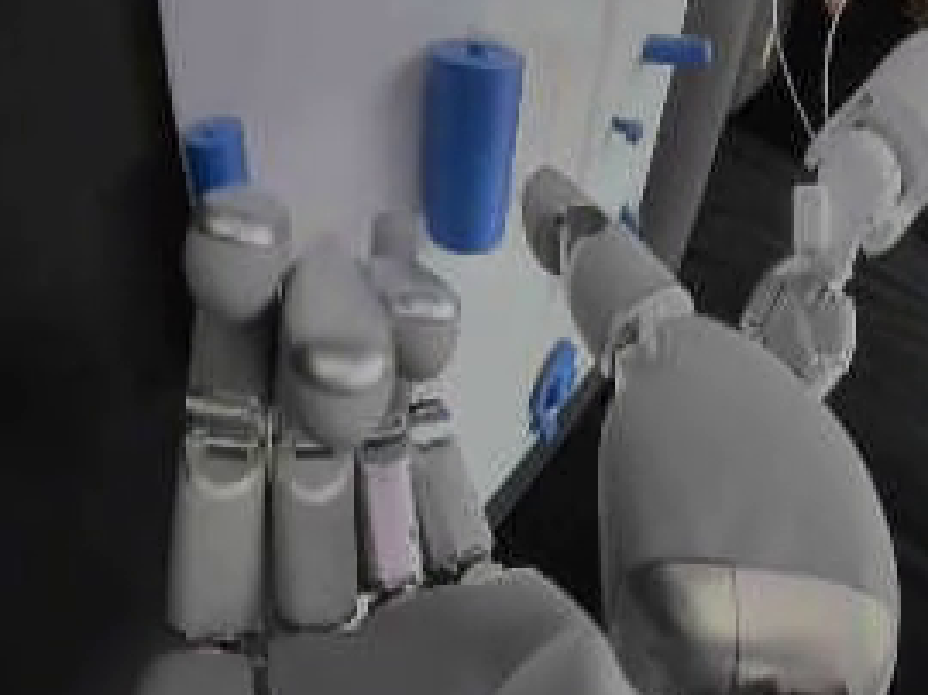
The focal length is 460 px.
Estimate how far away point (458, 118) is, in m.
0.14
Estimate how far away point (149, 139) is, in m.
0.09
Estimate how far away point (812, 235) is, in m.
0.37
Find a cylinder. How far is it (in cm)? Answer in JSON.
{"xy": [472, 94], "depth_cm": 13.8}
